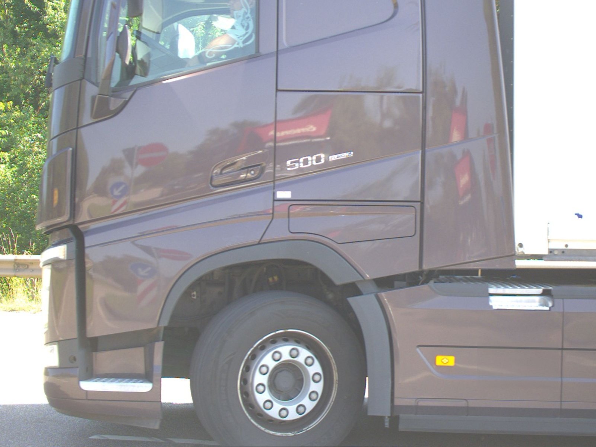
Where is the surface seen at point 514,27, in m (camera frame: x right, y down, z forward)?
(1.20, -1.08, 7.06)

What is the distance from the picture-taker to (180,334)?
23.8 ft

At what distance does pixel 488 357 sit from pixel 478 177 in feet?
3.26

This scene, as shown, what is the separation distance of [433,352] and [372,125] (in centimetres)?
129

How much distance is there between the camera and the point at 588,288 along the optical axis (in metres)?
8.10

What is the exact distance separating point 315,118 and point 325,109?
7 cm

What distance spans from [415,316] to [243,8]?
3.17 meters

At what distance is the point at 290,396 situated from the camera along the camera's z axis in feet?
23.1

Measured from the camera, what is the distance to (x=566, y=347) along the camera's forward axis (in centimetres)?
702

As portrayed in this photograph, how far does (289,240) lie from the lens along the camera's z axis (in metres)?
7.10

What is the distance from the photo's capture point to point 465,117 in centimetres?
706

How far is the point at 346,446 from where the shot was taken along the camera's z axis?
718 cm

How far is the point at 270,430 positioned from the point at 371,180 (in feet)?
4.88

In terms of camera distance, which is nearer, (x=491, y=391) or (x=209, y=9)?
(x=491, y=391)

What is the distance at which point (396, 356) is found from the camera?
24.0ft

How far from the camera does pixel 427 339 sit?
23.1ft

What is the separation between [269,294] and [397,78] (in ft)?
5.04

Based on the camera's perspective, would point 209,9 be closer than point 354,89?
No

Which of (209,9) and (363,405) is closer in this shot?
(363,405)

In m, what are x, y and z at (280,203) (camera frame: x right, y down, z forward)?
(-0.10, -0.11, 7.11)

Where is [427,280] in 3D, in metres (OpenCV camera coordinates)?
(0.72, 0.32, 7.11)
